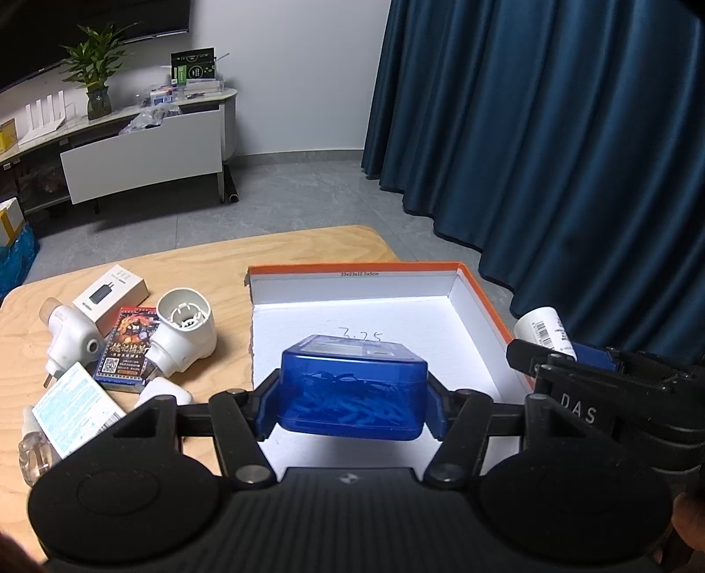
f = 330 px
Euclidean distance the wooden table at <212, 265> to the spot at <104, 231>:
1.073 metres.
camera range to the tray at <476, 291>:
0.319 metres.
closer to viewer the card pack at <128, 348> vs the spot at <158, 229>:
The card pack at <128, 348>.
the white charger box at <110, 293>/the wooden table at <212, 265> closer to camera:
The white charger box.
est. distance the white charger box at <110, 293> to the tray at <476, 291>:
0.380 metres.
